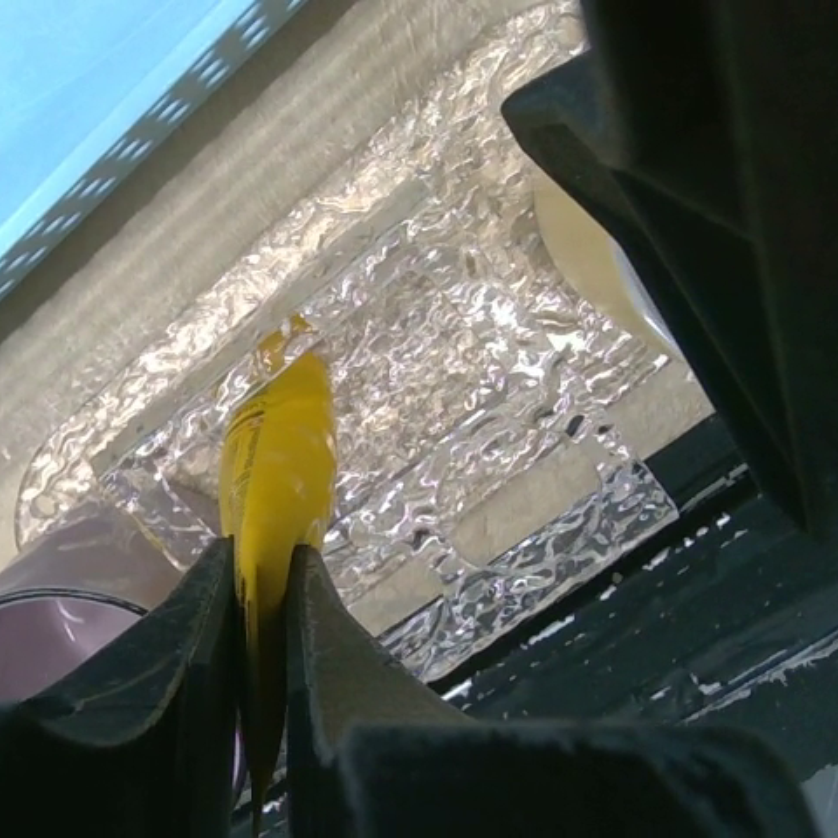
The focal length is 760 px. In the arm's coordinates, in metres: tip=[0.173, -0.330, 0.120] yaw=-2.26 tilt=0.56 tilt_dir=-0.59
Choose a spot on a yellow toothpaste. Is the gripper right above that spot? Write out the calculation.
Yellow toothpaste: at (274, 498)
Spot straight below the gripper: (306, 403)
Error right in the image ≈ 0.002 m
Error up in the image ≈ 0.013 m, ignoring height (the point only appears below the landing spot because of the viewpoint)
Image right, in the arm's axes = (cos(yaw), sin(yaw)) = (cos(-2.26), sin(-2.26)) = (-0.636, -0.772)
Image up, in the arm's axes = (-sin(yaw), cos(yaw)) = (0.772, -0.636)
Move = error right × image right + error up × image up = 0.002 × (-0.636, -0.772) + 0.013 × (0.772, -0.636) = (0.009, -0.010) m
New position = tip + move = (0.173, -0.330) + (0.009, -0.010) = (0.182, -0.340) m
Length of the move = √(0.009² + (-0.010)²) = 0.013 m
Lined up (within 0.02 m)? 0.013 < 0.02, so yes
